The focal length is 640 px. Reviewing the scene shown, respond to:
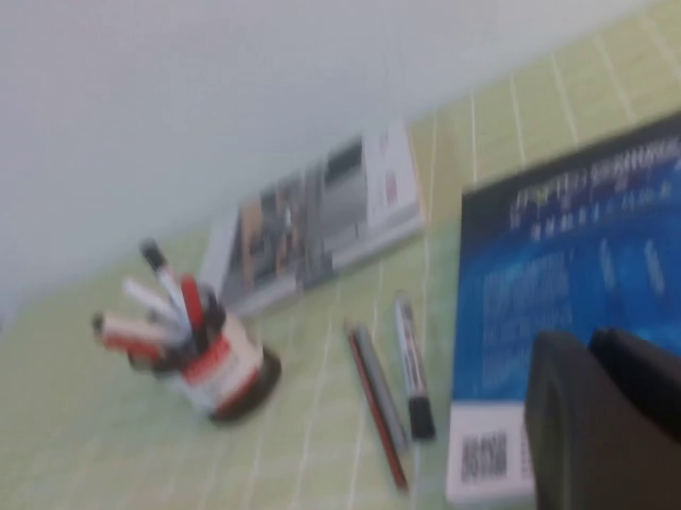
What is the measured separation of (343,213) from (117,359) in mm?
323

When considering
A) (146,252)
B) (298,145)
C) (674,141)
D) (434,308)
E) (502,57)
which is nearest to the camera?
(674,141)

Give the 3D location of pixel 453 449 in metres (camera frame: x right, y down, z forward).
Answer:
(0.068, 0.105, 0.359)

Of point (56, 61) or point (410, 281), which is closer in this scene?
point (410, 281)

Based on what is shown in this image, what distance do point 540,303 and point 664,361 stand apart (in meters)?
0.304

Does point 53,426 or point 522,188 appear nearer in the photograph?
point 522,188

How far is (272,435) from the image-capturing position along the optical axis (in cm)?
49.4

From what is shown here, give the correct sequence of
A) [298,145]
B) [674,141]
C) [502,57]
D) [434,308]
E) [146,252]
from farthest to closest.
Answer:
[298,145] > [502,57] > [146,252] > [434,308] > [674,141]

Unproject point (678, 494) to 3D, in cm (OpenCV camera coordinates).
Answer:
(3.4, 2.3, 6.4)

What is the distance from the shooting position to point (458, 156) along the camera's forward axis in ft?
2.001

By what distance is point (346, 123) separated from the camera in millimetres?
764

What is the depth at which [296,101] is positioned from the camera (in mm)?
757

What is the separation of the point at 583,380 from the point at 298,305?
0.514 m

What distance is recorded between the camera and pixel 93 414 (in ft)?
2.226

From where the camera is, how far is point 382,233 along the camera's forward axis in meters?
0.562

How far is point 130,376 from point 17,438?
0.172 meters

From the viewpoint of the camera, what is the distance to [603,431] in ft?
0.256

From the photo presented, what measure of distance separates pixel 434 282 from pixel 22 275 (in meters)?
0.827

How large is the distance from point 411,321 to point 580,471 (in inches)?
16.31

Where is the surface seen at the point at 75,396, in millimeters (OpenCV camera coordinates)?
(-291, 153, 733)

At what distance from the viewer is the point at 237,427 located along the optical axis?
525mm

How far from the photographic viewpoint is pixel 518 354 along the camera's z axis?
0.376m

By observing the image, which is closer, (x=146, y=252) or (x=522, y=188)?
(x=522, y=188)
